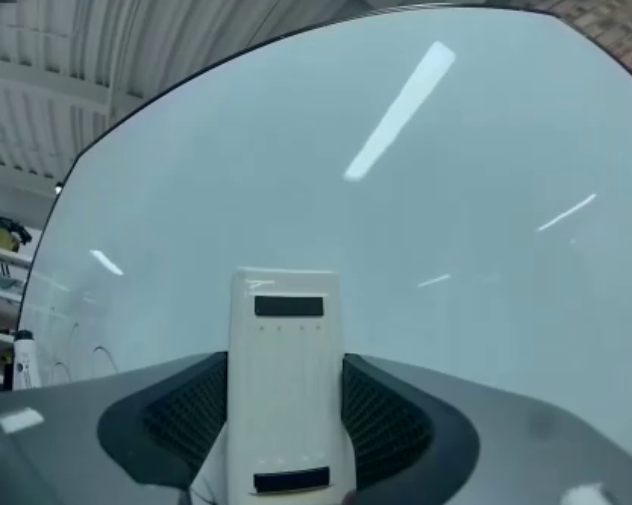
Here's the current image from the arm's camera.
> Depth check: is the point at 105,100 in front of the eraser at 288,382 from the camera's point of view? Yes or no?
No.
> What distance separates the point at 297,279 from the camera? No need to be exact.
About 10 centimetres from the camera.
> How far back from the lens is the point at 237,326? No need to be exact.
It's roughly 9 centimetres from the lens.
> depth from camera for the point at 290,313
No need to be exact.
The camera is 9 centimetres from the point at 290,313.
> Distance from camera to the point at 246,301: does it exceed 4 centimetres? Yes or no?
Yes.
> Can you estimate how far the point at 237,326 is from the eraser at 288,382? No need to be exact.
Close to 3 centimetres.
